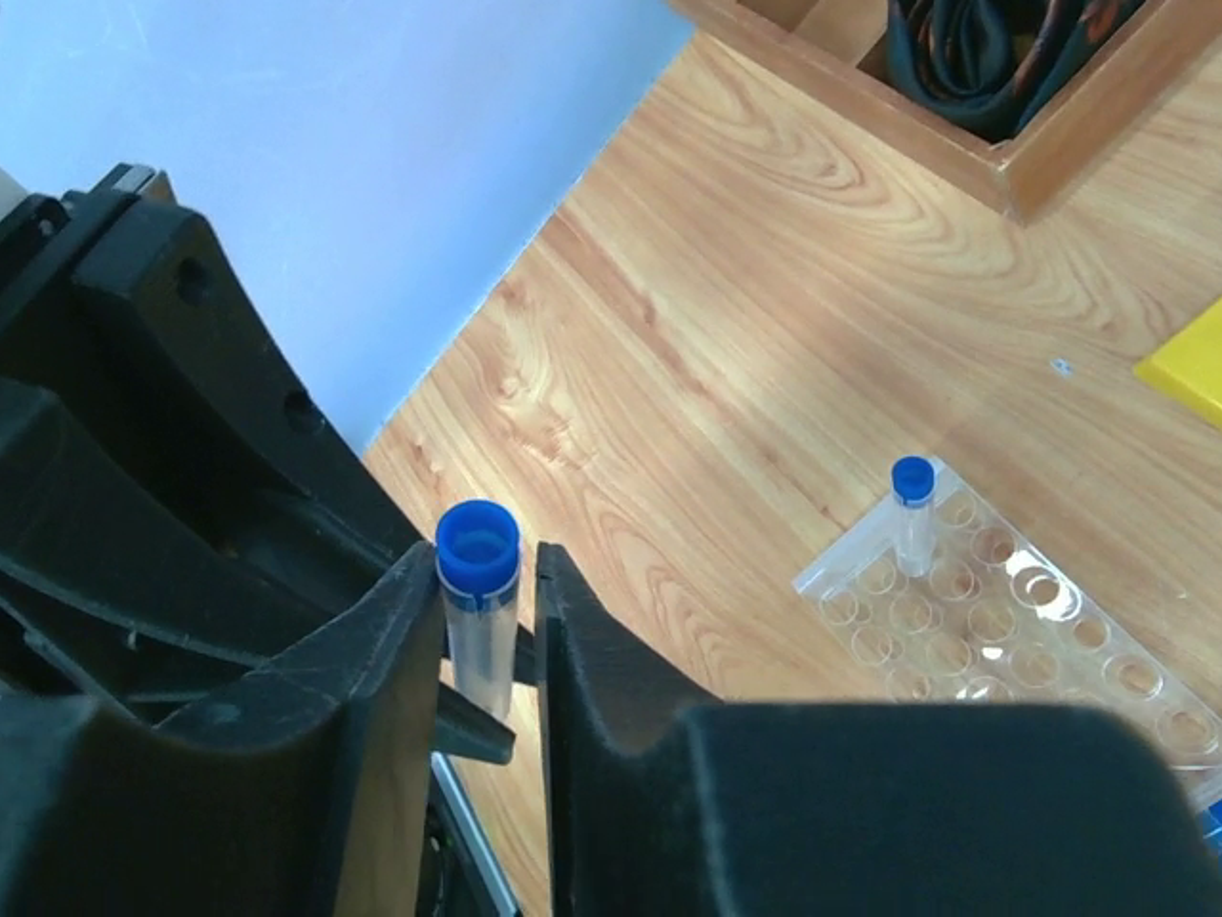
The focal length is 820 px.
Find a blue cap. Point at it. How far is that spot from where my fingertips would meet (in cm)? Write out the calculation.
Where the fingertips would meet: pixel (490, 562), depth ≈ 14.9 cm
Blue cap: pixel (478, 533), depth ≈ 12.6 cm
Ahead = object depth − fingertip depth = 12.6 − 14.9 = -2.3 cm
Right of the fingertips ≈ -0.1 cm
Down from the fingertips ≈ -0.7 cm
Straight-line distance = √(ahead² + right² + down²) = √((-2.3)² + (-0.1)² + (-0.7)²) = 2.4 cm
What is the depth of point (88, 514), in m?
0.119
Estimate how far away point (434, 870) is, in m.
0.436
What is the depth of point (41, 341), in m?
0.122
